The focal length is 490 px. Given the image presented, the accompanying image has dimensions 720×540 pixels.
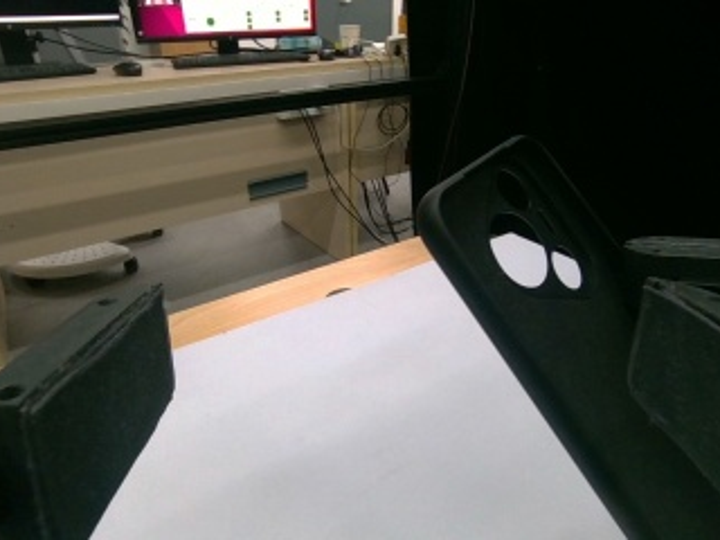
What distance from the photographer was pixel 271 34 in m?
1.688

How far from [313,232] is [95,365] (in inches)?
77.70

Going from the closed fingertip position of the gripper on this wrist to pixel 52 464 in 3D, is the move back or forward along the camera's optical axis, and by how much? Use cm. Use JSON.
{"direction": "back", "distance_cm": 5.5}

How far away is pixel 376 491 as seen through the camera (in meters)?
0.312

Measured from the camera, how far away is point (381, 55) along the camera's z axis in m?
1.677

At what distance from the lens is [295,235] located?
2144 millimetres

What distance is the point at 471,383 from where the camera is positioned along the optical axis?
1.316 ft

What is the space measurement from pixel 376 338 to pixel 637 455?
0.313 meters

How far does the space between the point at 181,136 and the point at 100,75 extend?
27.8 centimetres

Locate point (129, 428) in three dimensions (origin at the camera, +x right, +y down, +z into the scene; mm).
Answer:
(-37, 26, 78)

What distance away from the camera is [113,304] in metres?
0.081

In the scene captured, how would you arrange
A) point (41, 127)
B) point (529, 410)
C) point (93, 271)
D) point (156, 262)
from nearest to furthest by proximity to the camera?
point (529, 410) < point (41, 127) < point (93, 271) < point (156, 262)

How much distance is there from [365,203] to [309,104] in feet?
2.327

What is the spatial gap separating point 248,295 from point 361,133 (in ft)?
4.022

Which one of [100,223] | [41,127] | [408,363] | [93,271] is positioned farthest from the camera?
[93,271]

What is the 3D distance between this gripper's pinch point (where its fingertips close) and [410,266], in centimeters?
50.9

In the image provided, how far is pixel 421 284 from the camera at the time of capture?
0.542m

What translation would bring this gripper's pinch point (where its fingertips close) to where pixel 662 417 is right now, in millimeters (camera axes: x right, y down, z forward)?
(46, 19, -27)

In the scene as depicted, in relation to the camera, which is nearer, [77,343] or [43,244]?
[77,343]

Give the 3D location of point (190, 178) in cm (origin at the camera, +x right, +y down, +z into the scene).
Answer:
(-50.6, -27.1, 143.7)

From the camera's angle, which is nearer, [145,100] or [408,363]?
[408,363]

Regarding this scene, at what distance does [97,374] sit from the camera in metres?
0.068

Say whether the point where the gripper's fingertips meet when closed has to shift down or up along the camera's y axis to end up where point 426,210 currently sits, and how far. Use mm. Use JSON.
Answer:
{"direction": "up", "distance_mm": 24}

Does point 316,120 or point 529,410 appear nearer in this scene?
point 529,410

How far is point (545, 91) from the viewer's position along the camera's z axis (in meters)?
1.431

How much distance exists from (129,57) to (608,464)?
2.004 meters

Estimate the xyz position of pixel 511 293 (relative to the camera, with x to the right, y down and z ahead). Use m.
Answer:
(0.046, 0.007, 0.151)
